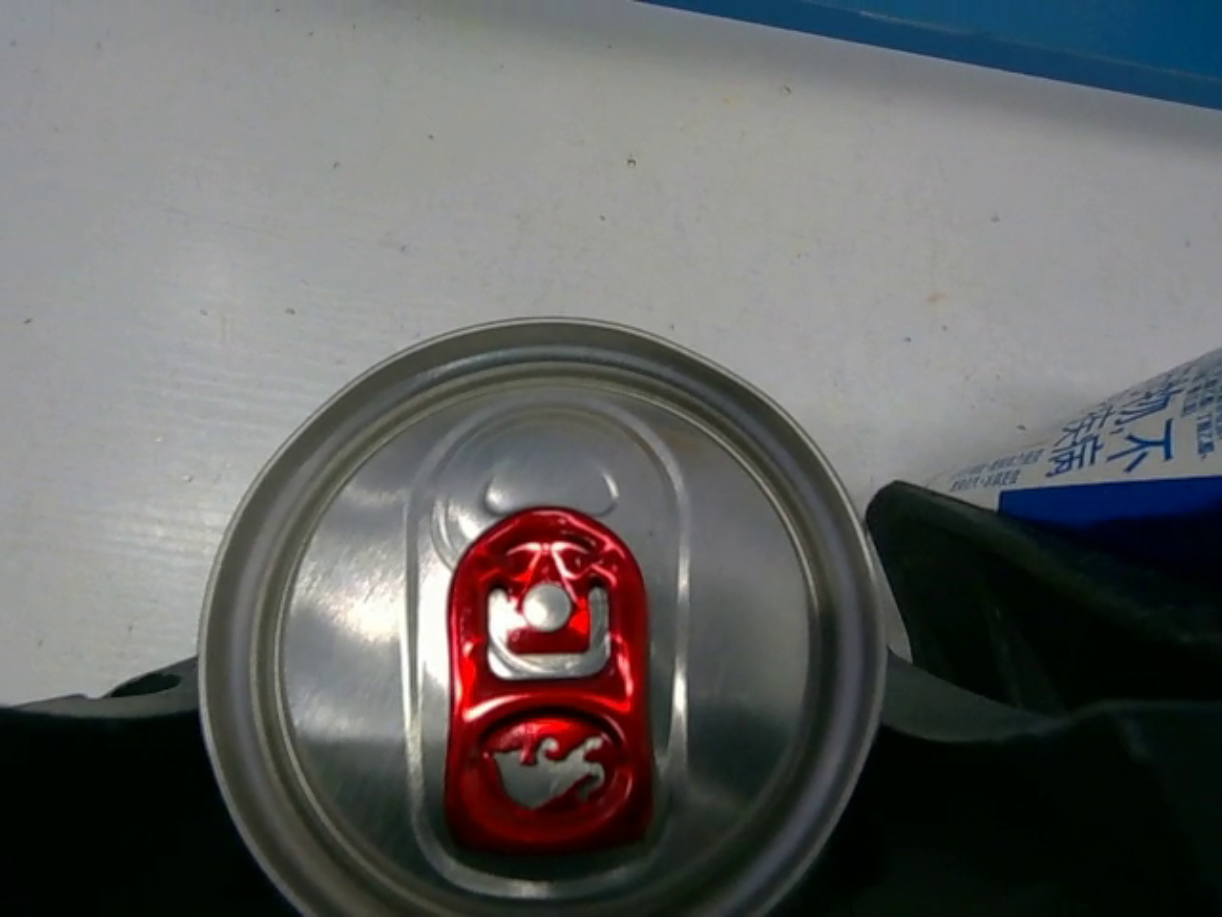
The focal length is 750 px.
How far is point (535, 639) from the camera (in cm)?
6.5
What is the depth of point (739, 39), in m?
0.254
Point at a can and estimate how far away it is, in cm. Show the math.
Location: (545, 654)
Edge pixels: (205, 617), (881, 617)
Apparent size = 881 - 205 = 676 px
Physical size ~ 6.3 cm
Distance = focal length * physical size / apparent size = 750 * 6.3 / 676 = 7.0 cm
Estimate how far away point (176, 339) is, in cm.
19.5
